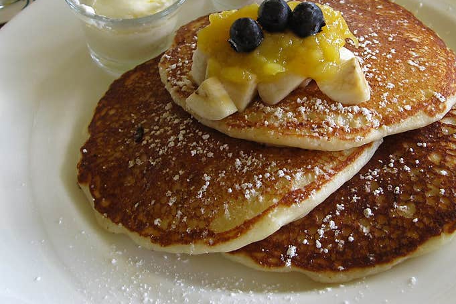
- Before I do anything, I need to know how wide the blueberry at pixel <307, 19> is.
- 0.014 m
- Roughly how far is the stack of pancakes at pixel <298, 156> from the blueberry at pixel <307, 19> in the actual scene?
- 0.054 m
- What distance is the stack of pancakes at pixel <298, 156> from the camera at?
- 0.316 m
